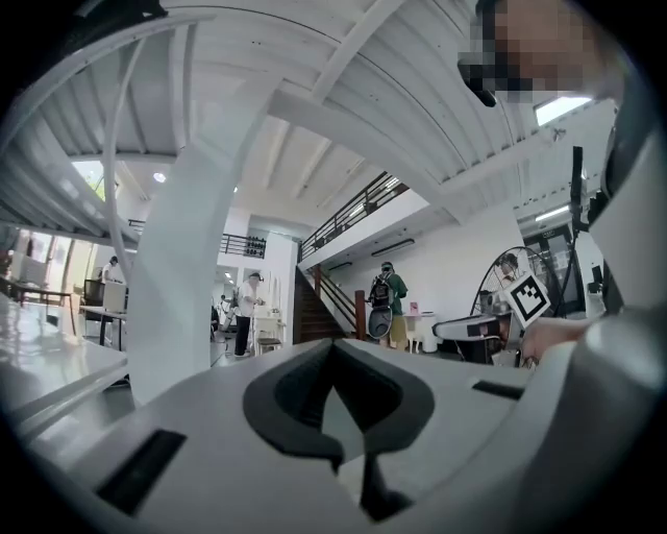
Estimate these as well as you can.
Along the viewing direction, how far away is the point at <399, 177>?
Answer:
1.59 meters
Along the viewing direction, how far away is the point at <267, 317>?
Answer:
2.54 meters
Along the viewing direction, how far away is the point at <240, 201>?
Answer:
5.96 meters
Along the viewing direction, how far away is the point at <462, 160>?
Answer:
1.42 meters
Along the viewing direction, how far away is the point at <398, 174>?
Answer:
1.54 meters
Along the viewing direction, how far away is the point at <375, 205>?
Answer:
3.48 meters
